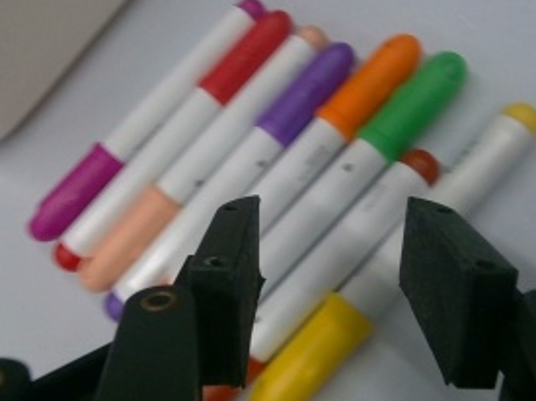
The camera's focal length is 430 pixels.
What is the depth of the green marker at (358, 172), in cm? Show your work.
Physical span ≈ 1.4 cm
Edge pixels: (340, 155), (369, 182)
Span in pixels = √((369 - 340)² + (182 - 155)²) = 40 px
Depth = focal length × physical span / span in pixels = 430 × 1.4 / 40 = 15.1 cm
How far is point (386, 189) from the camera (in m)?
0.14
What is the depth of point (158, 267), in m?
0.16
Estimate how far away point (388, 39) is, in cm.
16.1
